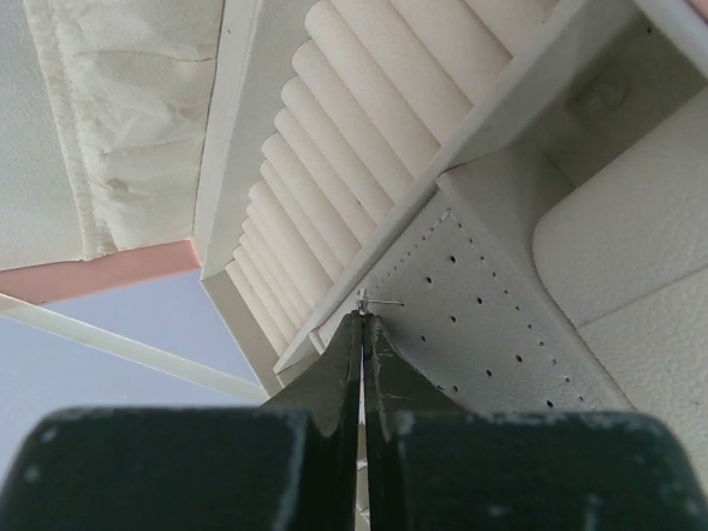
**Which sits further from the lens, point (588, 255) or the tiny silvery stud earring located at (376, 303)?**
That would be the tiny silvery stud earring located at (376, 303).

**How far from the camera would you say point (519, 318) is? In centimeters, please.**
Maybe 10.3 cm.

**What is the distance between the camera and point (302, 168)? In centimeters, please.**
Around 16.3 cm.

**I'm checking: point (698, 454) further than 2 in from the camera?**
Yep

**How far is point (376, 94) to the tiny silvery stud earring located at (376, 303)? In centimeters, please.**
The distance is about 6.2 cm.

